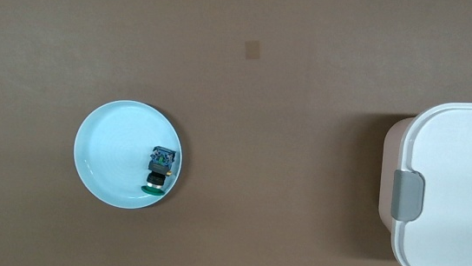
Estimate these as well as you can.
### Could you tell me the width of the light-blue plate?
18.4 cm wide.

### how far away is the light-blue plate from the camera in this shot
58.3 cm from the camera.

